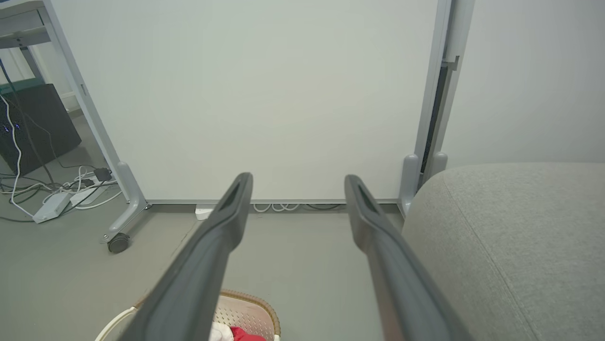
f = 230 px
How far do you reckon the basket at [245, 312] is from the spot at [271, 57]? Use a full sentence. The distance from the basket at [245, 312] to the spot at [271, 57] is 0.570m.
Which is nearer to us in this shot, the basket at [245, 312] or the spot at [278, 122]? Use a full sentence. Looking at the basket at [245, 312] and the spot at [278, 122], what sits nearer the lens is the basket at [245, 312].
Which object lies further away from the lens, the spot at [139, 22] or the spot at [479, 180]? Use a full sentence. Between the spot at [139, 22] and the spot at [479, 180], the more distant from the lens is the spot at [139, 22].
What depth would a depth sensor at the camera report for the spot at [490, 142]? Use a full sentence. The depth at the spot at [490, 142] is 0.631m.
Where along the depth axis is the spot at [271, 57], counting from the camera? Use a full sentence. The depth of the spot at [271, 57] is 0.573m.
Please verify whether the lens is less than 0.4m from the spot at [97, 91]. Nope.
